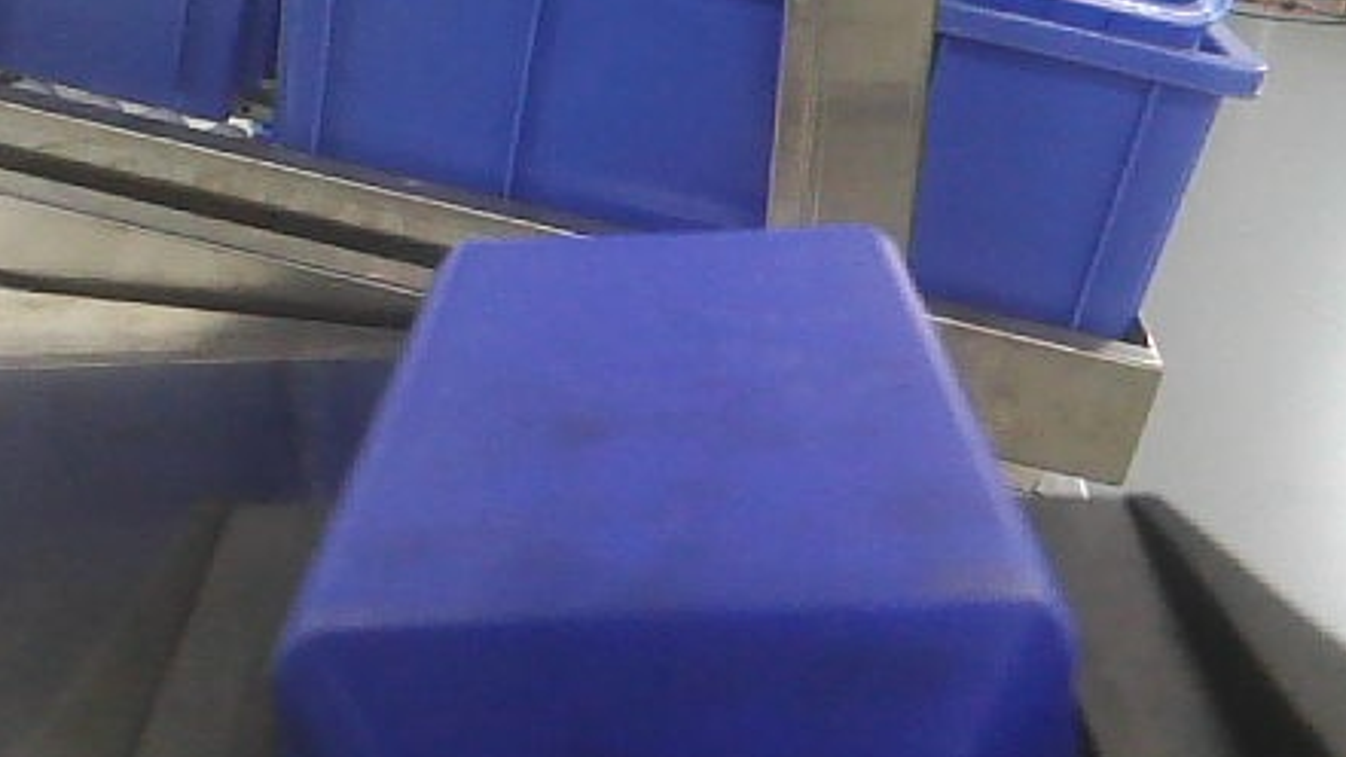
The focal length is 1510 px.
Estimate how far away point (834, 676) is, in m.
0.07
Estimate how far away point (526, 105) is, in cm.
72.5
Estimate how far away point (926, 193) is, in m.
0.71
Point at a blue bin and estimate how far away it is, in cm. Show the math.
Pixel: (673, 660)
Edge pixels: (297, 601), (1060, 601)
Apparent span = 1060 - 297 = 763 px
Actual span ≈ 3.8 cm
Depth = focal length * actual span / apparent span = 1510 * 3.8 / 763 = 7.5 cm
